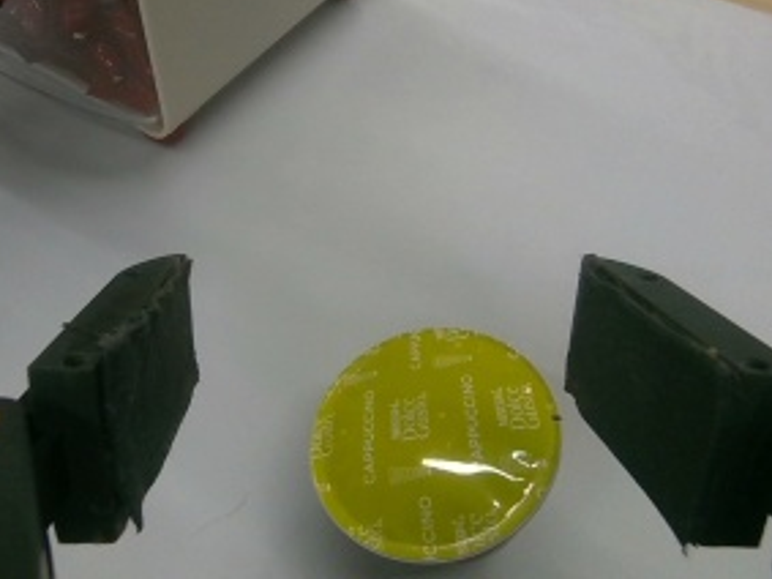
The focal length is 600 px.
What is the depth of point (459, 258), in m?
0.197
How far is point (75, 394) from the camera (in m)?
0.066
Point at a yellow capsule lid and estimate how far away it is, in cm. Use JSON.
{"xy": [437, 421], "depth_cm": 12.4}
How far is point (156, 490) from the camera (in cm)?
15.0
